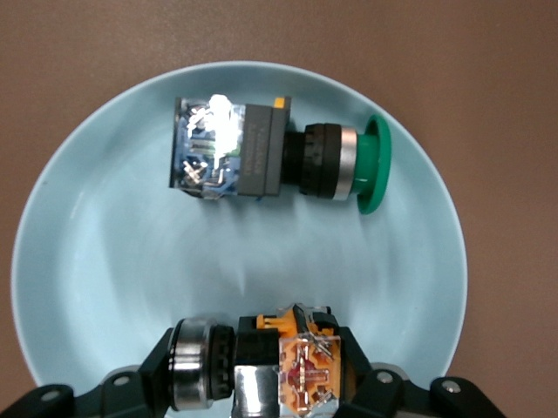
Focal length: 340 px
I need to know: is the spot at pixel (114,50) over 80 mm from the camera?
Yes.
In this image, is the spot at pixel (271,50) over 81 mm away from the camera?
Yes.
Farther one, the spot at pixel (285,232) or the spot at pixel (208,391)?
The spot at pixel (285,232).
